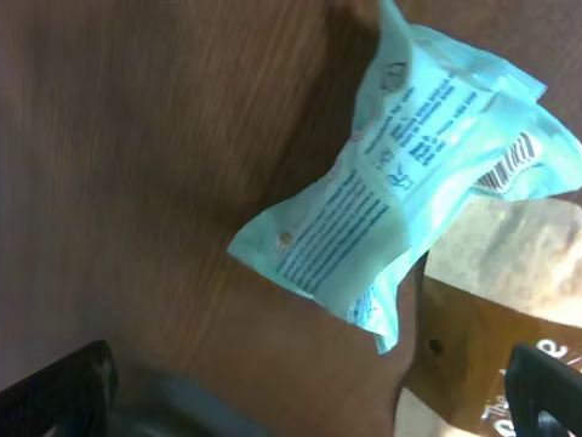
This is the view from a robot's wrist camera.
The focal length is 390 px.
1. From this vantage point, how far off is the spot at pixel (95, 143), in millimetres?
That's 214 millimetres.
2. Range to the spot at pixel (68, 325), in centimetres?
It's about 29.5 centimetres away.
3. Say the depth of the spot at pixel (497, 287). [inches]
Depth: 5.8 inches.
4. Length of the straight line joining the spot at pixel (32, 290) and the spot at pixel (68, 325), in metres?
About 0.036 metres apart.
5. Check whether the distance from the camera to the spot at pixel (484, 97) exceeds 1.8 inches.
Yes.
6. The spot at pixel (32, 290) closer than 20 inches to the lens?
Yes.
